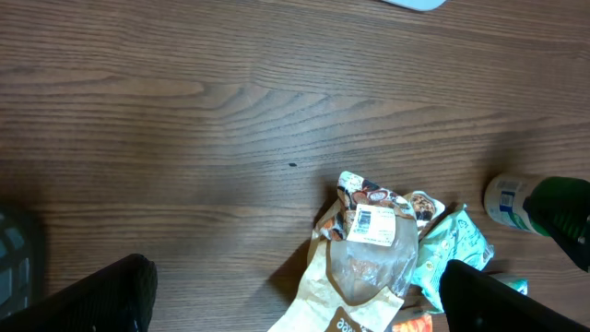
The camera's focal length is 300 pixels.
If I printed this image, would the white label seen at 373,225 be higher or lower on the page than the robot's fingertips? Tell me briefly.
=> In the image, the white label seen at 373,225 appears higher than the robot's fingertips.
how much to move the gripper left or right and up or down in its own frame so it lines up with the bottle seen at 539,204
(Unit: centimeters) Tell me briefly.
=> You'd move 25.0 centimeters to the right and 9.6 centimeters down.
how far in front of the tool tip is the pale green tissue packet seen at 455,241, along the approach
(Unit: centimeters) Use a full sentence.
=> Projected onto the approach axis, the distance from the fingertips to the pale green tissue packet seen at 455,241 comes to 20.4 centimeters.
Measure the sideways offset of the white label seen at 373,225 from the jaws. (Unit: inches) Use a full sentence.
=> Lining my fingers up with the white label seen at 373,225 takes a sideways move of 3.0 inches to the right.
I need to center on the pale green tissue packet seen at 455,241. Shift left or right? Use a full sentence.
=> For alignment with the pale green tissue packet seen at 455,241, the direction of travel is right.
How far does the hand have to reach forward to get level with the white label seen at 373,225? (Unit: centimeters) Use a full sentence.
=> Counting only the direction the gripper points, the white label seen at 373,225 is ahead of the jaw tips by 16.5 centimeters.
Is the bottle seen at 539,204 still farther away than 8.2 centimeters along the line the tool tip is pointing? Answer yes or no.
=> Yes.
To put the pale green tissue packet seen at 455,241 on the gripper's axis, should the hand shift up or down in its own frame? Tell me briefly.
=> It's down.
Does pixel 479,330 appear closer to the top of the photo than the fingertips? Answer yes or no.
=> No.
